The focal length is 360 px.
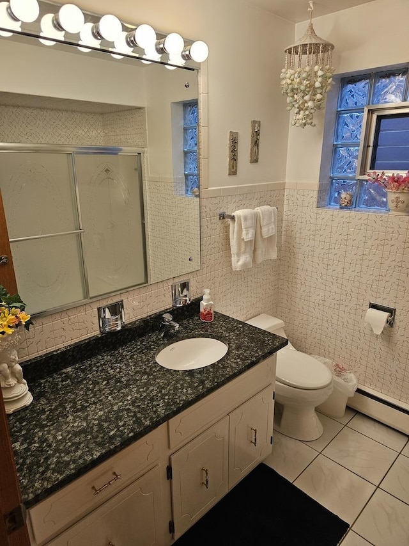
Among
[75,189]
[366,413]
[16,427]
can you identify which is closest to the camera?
[16,427]

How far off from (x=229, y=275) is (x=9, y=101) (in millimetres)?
1398

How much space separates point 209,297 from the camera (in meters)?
1.94

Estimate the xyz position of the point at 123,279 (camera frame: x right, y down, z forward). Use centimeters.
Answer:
(-37, 3, 166)

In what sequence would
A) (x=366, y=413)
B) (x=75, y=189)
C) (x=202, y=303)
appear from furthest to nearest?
(x=366, y=413), (x=202, y=303), (x=75, y=189)

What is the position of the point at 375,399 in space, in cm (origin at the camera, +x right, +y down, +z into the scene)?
(107, 79, 226)

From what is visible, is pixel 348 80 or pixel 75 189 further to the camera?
pixel 348 80

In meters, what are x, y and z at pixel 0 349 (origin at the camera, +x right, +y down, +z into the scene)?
(-0.66, 0.25, 1.17)

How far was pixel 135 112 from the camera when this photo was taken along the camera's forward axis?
155 centimetres

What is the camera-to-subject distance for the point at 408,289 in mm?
2020

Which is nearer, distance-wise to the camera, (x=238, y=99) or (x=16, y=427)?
(x=16, y=427)

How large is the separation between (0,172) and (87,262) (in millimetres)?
459

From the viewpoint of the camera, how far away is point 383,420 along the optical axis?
88.3 inches

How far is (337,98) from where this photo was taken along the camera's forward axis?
7.18 ft

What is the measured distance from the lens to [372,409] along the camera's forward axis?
2277 mm

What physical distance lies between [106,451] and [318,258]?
1.78 metres

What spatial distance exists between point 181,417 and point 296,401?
0.92 metres

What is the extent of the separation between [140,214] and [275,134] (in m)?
1.10

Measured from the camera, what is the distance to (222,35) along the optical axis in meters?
1.79

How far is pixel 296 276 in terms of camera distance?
2518mm

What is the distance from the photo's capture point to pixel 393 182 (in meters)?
1.93

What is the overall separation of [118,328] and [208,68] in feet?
4.34
